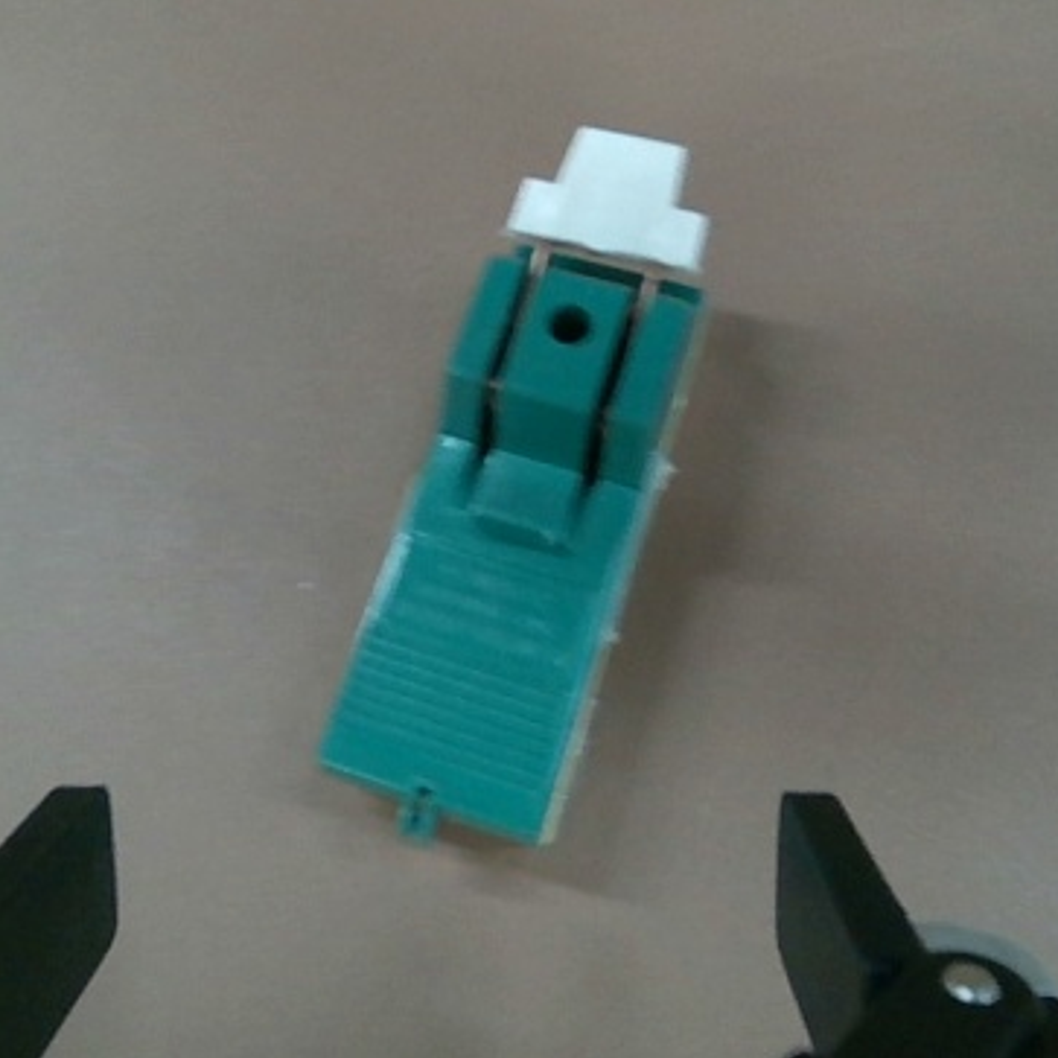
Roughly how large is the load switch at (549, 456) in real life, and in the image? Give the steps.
Physical span ~ 14.0 cm
Edges: (422, 838), (654, 141)
Span in the image = sqrt((654 - 422)**2 + (838 - 141)**2) = 735 px
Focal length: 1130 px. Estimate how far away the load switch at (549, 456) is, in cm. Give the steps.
Distance from the camera = focal length * physical span / span in the image = 1130 * 14.0 / 735 = 21.5 cm
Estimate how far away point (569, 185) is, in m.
0.225
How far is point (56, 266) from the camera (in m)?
0.283
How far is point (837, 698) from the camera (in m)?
0.230
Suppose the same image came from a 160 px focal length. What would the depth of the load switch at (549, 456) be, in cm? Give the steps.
Distance from the camera = focal length * physical span / span in the image = 160 * 14.0 / 735 = 3.0 cm
